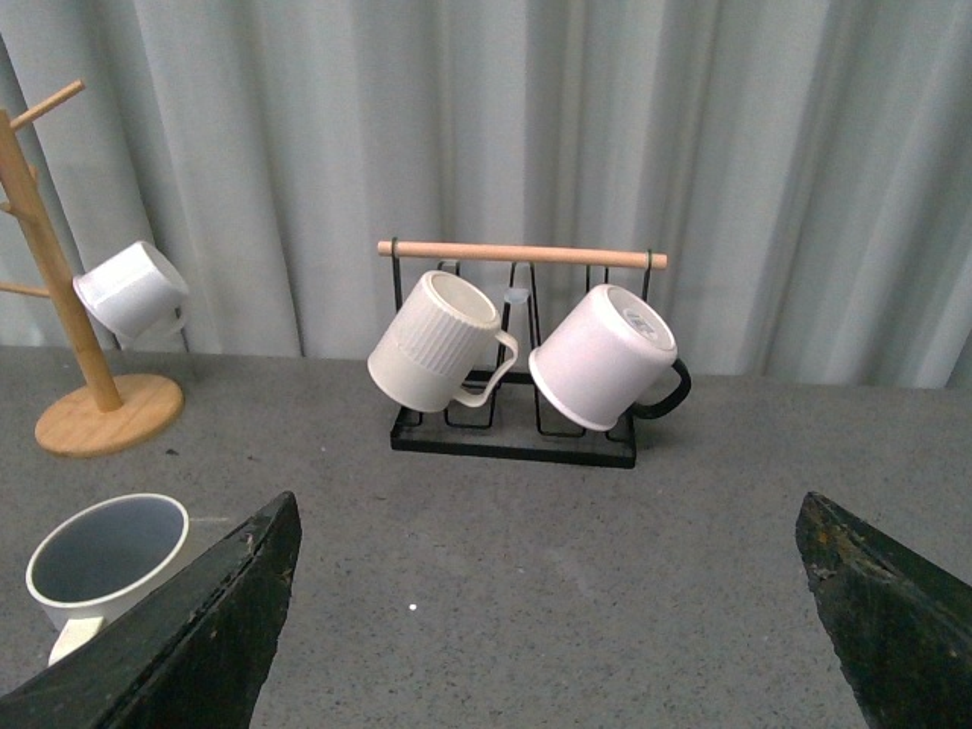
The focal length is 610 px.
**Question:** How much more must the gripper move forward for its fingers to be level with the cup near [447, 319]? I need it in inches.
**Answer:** ~13.9 in

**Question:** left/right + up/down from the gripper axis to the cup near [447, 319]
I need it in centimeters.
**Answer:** 4.0 cm to the left, 13.1 cm down

